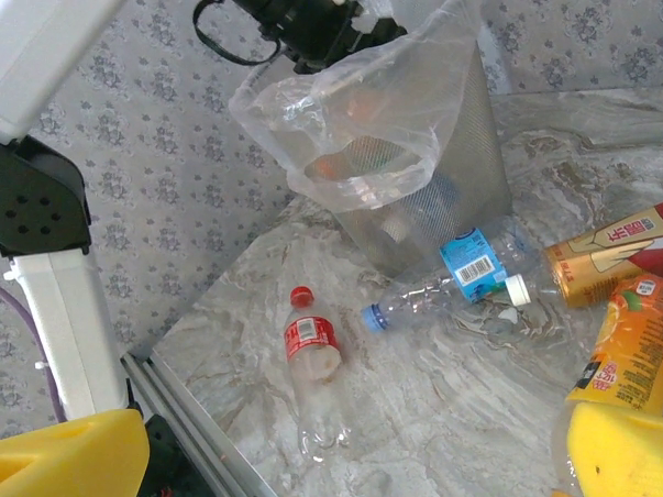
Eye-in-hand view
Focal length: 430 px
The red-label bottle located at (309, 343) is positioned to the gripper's left.
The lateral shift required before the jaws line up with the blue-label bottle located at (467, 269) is 11.8 cm right.
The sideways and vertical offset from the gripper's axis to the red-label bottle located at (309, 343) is 4.9 cm left and 21.4 cm down.
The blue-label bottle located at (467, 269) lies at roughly 44.1 cm from the camera.
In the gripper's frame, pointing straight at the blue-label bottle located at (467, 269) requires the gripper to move down.
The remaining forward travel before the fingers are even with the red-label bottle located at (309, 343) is 33.0 cm.
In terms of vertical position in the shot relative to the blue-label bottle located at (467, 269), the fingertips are further down.
